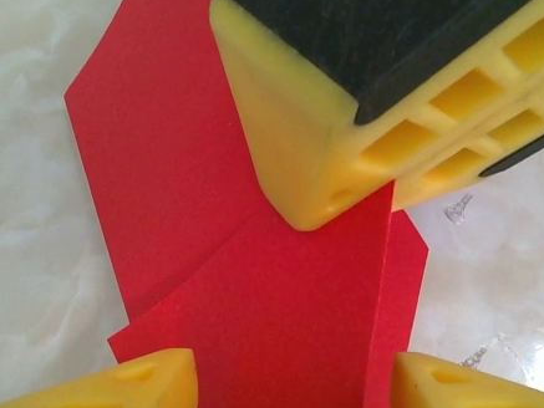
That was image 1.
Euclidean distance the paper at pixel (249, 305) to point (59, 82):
13.0 centimeters
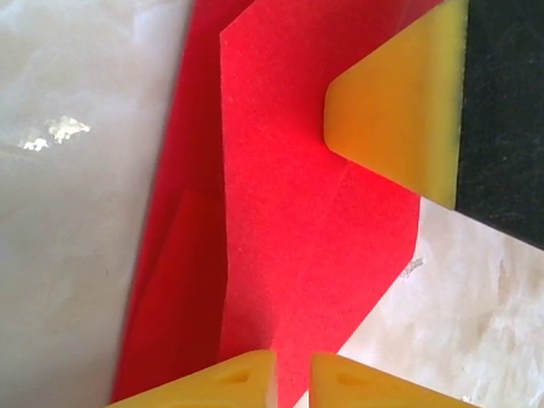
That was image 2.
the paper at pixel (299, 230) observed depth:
11.5 centimeters
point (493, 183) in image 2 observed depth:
6.6 centimeters
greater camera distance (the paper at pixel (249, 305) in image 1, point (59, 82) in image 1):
point (59, 82) in image 1
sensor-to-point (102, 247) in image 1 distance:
15.9 centimeters
